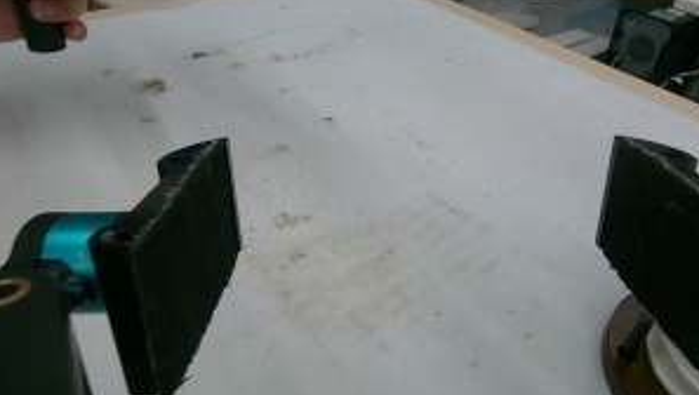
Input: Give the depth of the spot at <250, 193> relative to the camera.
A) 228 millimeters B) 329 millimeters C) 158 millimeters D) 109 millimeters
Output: B
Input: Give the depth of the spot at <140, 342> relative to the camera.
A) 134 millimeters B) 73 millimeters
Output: B
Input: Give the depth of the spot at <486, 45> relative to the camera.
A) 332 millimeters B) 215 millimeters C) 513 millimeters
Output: C
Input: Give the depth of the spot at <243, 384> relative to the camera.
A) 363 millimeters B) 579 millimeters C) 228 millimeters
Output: C
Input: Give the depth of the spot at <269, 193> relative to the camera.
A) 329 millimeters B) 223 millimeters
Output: A
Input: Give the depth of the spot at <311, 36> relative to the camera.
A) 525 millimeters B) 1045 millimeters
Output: A
